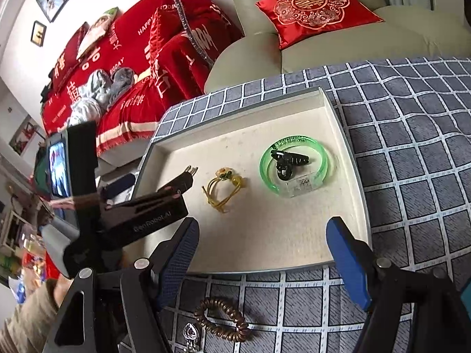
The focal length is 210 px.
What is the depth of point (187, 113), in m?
0.413
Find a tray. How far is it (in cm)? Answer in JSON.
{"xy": [264, 230], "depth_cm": 20.6}
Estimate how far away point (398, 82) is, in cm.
25.1
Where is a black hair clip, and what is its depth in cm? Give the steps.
Location: (285, 160)
Edges: (285, 180), (290, 152)
Apparent size = √((290 − 285)² + (180 − 152)²) = 28 px
Real size ≈ 3.1 cm
Distance from the camera = focal length × real size ÷ apparent size = 210 × 3.1 ÷ 28 = 23.2 cm
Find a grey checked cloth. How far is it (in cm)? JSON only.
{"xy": [439, 160], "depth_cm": 17.2}
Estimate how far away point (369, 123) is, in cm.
23.5
